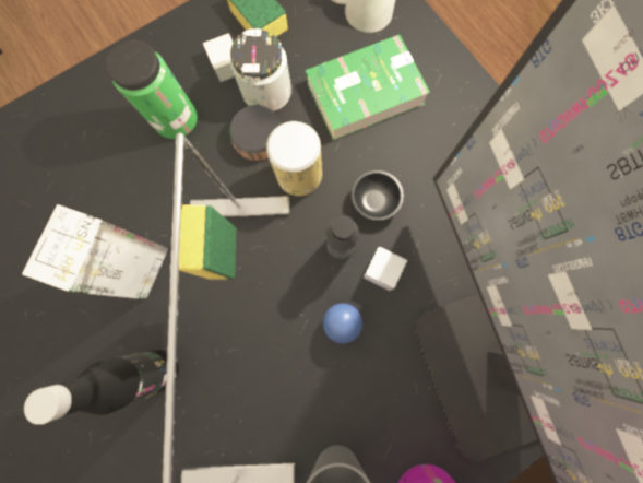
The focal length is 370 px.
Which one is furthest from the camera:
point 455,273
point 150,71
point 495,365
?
point 455,273

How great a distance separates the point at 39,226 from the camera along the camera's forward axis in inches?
24.17

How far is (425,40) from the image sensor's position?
0.665 metres

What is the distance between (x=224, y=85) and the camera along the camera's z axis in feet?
2.156

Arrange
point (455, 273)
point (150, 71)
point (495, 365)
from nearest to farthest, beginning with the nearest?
point (150, 71) → point (495, 365) → point (455, 273)

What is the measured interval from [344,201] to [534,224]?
0.327 metres

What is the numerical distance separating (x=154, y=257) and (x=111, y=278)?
0.090 metres

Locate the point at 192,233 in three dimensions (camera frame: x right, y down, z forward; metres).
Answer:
(-0.124, -0.008, 0.361)

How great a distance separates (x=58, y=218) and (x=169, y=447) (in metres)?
0.290

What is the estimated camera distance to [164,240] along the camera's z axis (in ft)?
1.980

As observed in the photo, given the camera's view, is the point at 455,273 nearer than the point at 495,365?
No

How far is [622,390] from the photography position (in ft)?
0.907

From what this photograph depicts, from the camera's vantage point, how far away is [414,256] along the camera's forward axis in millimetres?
587

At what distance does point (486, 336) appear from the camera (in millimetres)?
550

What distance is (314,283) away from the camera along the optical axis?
583mm

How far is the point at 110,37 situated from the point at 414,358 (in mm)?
1848

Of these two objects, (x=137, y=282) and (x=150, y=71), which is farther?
(x=137, y=282)

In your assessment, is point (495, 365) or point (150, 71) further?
point (495, 365)

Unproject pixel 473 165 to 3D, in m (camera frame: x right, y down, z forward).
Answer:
(0.163, -0.081, 0.395)

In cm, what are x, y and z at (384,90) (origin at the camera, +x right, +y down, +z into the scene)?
(10.4, -24.7, 60.8)

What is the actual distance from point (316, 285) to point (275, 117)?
0.278 m

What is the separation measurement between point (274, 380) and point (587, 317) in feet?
1.361

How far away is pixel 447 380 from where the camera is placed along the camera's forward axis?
1.767 feet
